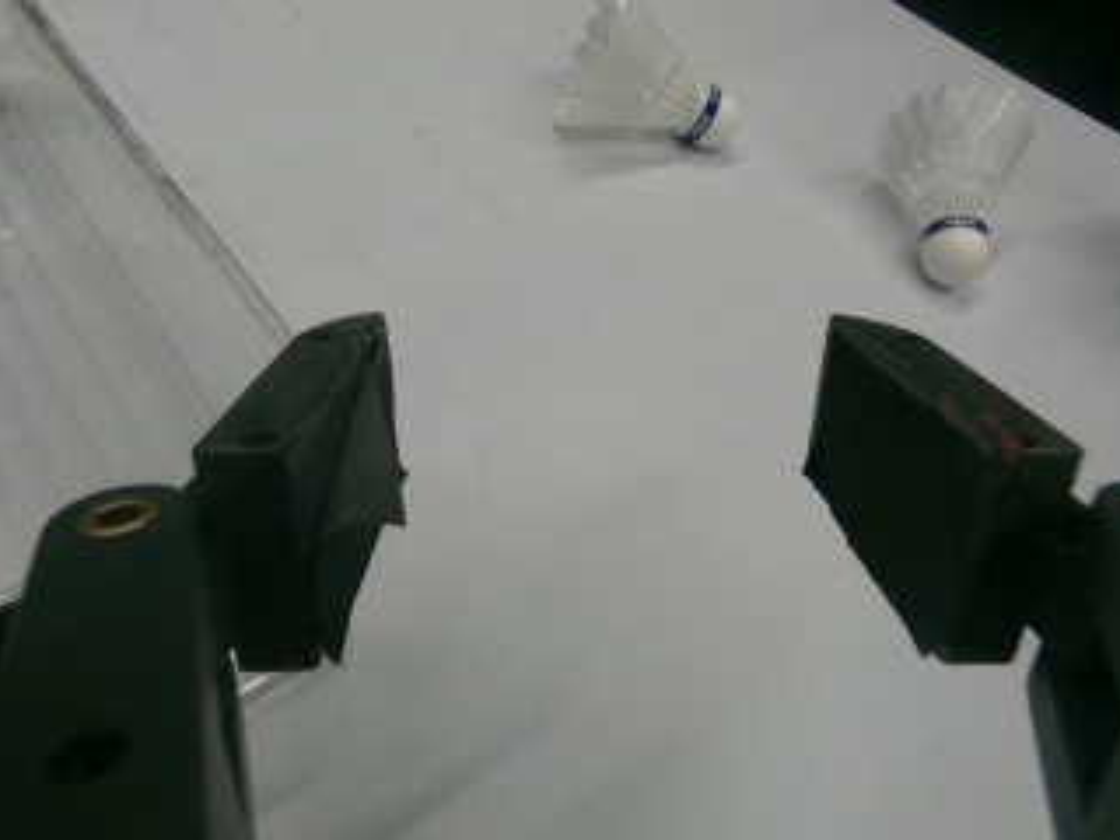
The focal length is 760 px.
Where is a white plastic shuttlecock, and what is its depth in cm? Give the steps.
Position in the image: (950, 145)
Edge pixels: (880, 154), (996, 194)
Apparent span = sqrt((996 - 880)**2 + (194 - 154)**2) = 123 px
Physical span ~ 5.2 cm
Distance = focal length * physical span / apparent span = 760 * 5.2 / 123 = 32.1 cm
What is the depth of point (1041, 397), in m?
0.29
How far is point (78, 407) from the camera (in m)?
0.20
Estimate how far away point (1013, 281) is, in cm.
33.3
